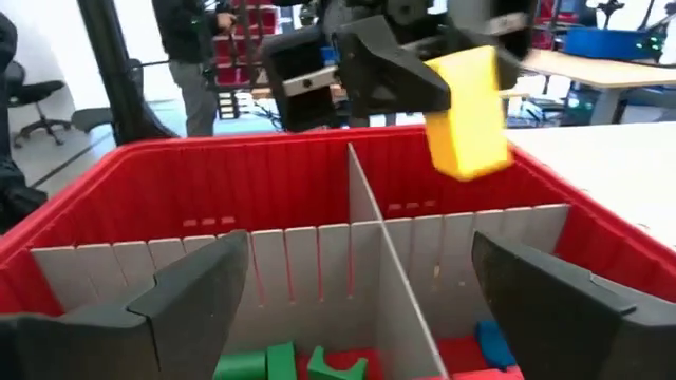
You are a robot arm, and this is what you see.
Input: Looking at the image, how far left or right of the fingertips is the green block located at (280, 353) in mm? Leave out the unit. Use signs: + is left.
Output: 72
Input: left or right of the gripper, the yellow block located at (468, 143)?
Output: right
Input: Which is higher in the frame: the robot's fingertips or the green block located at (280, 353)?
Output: the robot's fingertips
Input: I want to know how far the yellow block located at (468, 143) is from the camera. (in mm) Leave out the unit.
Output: 180
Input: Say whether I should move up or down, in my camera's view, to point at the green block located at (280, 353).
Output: down
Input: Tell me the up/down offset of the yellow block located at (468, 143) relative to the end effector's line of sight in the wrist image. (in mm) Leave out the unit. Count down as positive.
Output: -15
